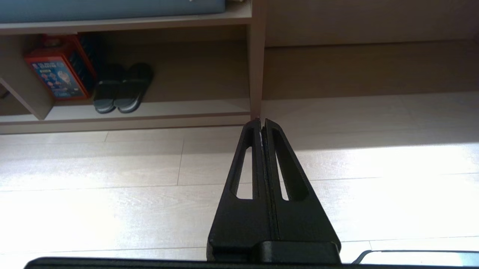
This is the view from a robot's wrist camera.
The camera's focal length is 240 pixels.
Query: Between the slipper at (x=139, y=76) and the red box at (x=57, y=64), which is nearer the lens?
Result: the red box
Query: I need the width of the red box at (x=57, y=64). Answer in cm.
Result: 16.9 cm
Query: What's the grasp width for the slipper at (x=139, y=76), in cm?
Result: 10.1 cm
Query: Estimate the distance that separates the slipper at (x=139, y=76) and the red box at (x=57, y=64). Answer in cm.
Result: 27.3 cm
